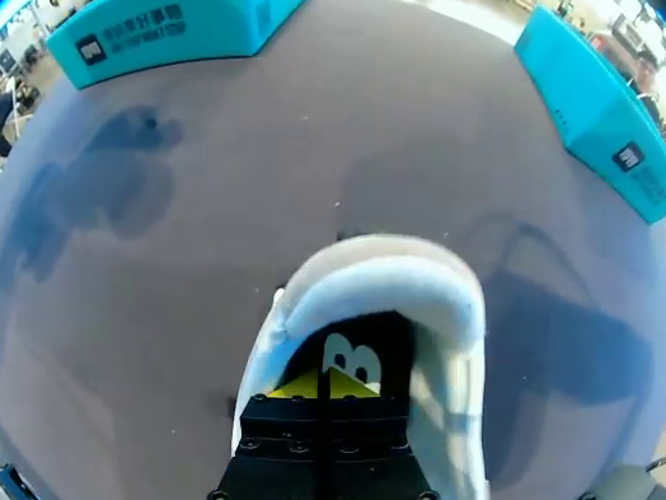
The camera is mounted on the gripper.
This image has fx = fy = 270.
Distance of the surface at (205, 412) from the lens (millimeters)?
135 millimeters.
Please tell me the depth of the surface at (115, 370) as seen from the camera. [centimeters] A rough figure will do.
14 centimeters.
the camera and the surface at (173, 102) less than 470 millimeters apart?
Yes.
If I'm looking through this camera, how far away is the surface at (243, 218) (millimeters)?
177 millimeters.
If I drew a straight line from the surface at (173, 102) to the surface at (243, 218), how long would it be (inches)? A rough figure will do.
7 inches.
